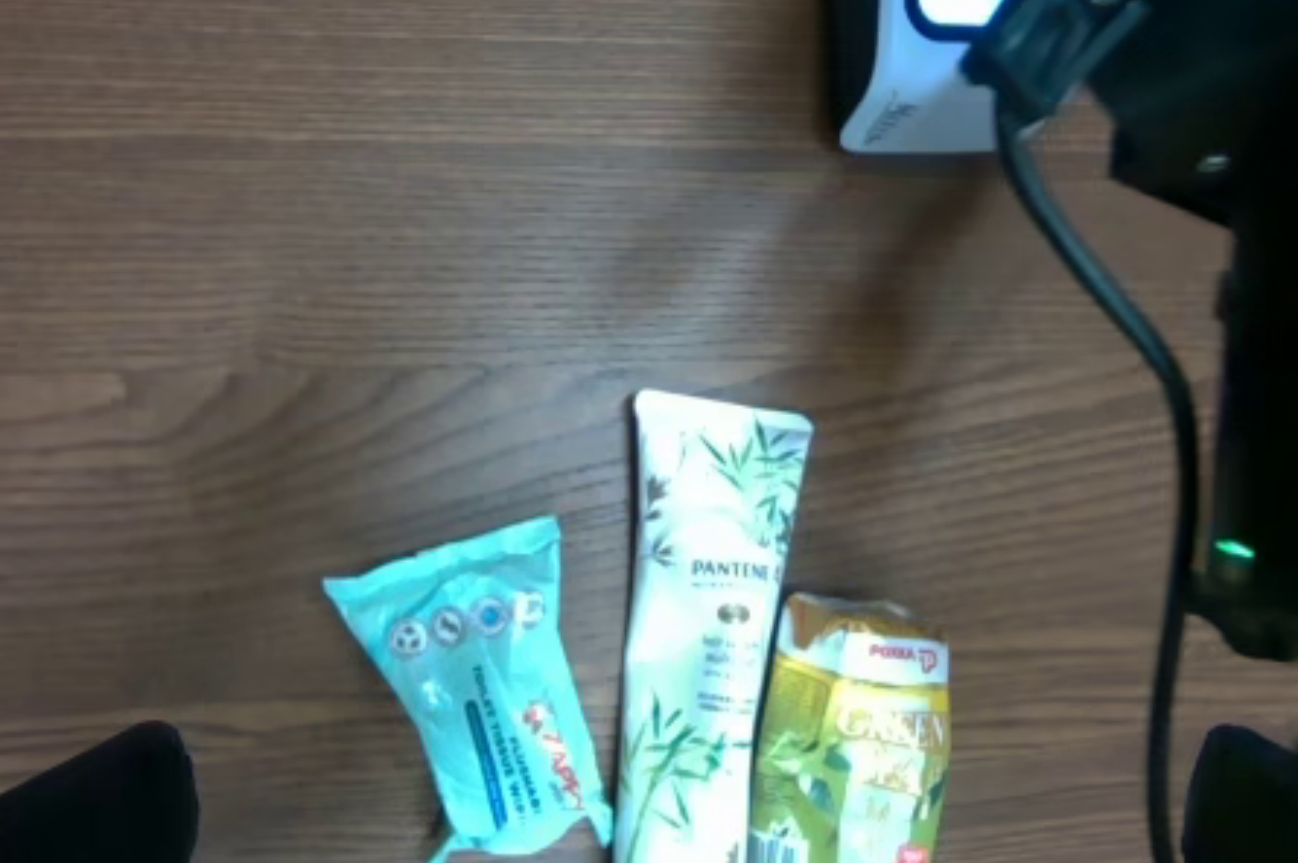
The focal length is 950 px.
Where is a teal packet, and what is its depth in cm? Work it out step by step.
Pixel: (453, 613)
Opposite edges: (439, 550), (527, 852)
Size in pixels = √((527 − 439)² + (852 − 550)²) = 315 px
Real size ≈ 11.5 cm
Depth = focal length × real size / size in pixels = 950 × 11.5 / 315 = 34.7 cm
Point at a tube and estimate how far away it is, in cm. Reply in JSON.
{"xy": [719, 450], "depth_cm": 37.4}
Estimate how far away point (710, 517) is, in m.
0.365
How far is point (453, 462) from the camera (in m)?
0.373
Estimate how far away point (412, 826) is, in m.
0.364
